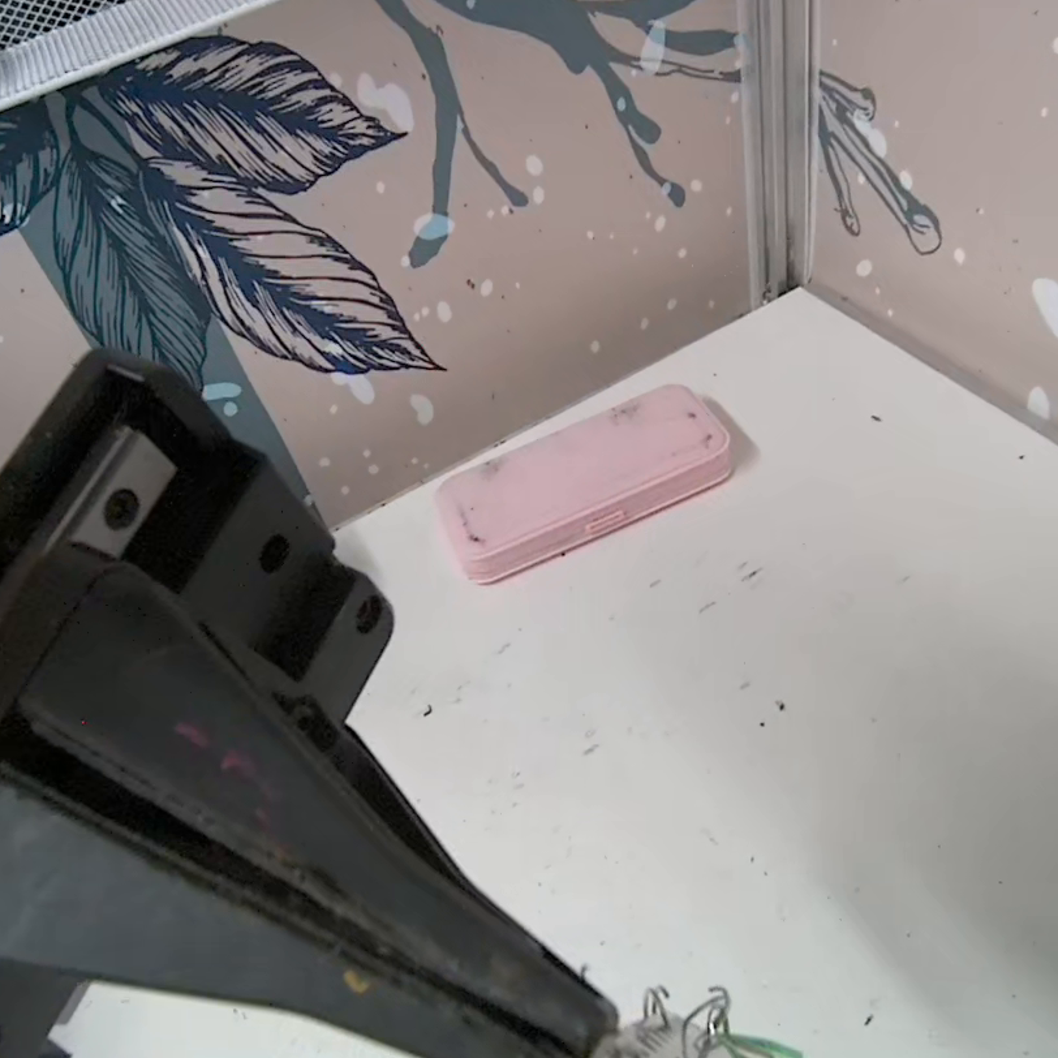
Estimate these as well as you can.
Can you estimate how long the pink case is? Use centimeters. 20.5 centimeters
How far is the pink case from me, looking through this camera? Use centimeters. 61.2 centimeters
